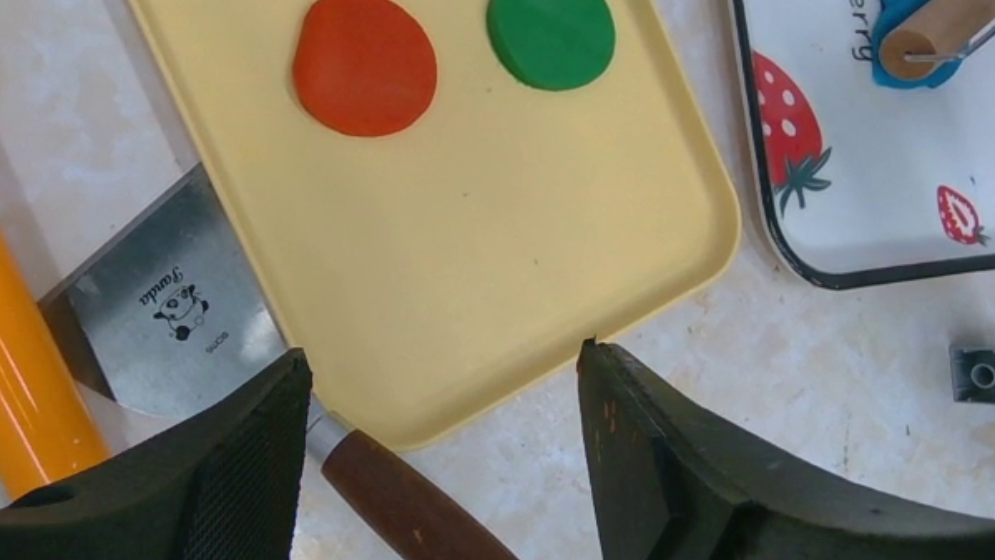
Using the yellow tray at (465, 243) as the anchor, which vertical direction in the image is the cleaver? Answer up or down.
down

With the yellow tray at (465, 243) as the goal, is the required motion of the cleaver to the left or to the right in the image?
right

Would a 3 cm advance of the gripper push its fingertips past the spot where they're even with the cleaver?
no

